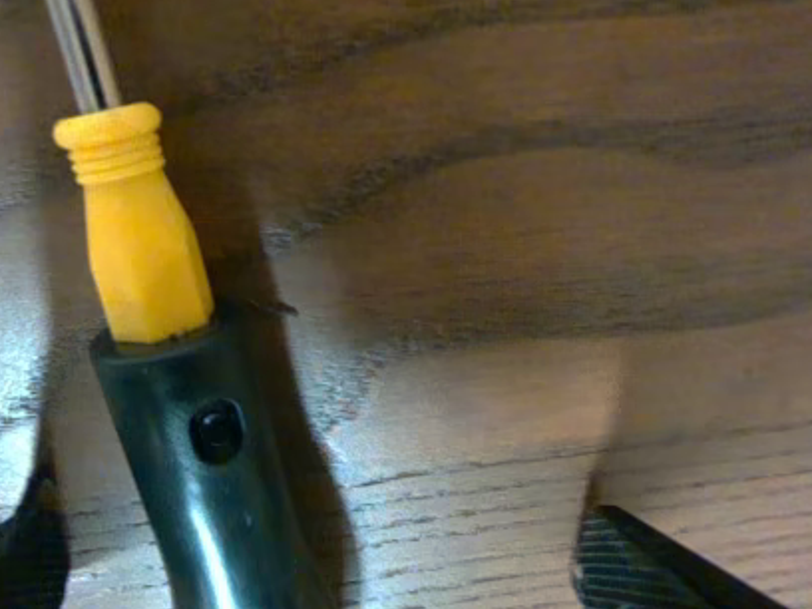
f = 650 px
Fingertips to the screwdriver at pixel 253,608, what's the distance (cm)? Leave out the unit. 1.8
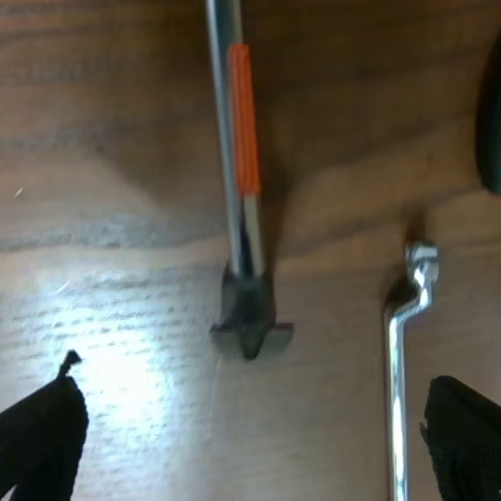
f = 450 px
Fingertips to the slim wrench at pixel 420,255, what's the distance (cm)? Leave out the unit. 7.9
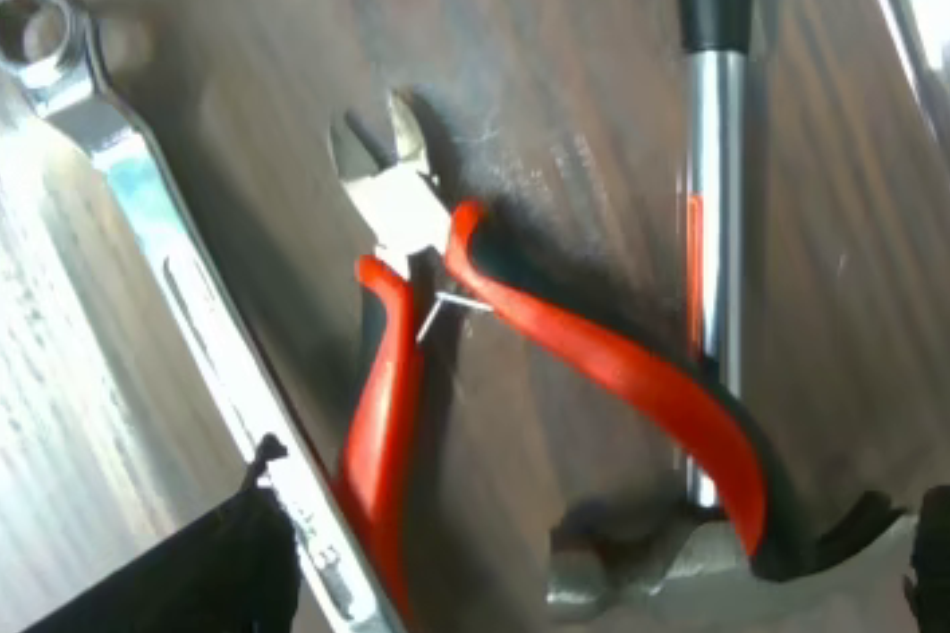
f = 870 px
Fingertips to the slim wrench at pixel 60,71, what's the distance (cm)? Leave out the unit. 12.3
